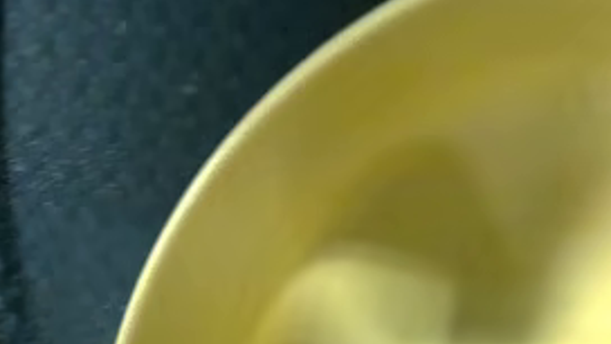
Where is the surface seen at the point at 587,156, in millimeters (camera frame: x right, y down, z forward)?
(39, -2, 105)

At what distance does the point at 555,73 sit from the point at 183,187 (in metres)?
0.06

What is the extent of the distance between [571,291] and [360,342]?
3.2 cm

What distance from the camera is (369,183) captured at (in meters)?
0.10

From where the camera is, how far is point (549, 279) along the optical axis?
4.36 inches

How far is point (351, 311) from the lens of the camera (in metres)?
0.11

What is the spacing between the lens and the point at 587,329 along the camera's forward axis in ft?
0.36

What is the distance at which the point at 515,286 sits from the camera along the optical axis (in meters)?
0.11

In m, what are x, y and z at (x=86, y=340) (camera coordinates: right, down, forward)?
(-0.039, 0.030, 0.126)

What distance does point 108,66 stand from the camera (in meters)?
0.12

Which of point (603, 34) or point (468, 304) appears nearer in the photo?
point (603, 34)

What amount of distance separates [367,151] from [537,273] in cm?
3.3

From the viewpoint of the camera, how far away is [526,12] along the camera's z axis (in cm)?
8.8

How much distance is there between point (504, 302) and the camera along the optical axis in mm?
112

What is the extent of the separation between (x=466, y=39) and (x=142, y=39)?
5.7 centimetres

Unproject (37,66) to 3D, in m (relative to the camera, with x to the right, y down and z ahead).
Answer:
(-0.047, -0.018, 0.124)

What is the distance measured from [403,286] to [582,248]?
2.7 cm

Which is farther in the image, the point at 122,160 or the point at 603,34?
the point at 122,160

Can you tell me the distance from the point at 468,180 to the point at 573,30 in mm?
26

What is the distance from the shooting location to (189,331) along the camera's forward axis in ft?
0.29
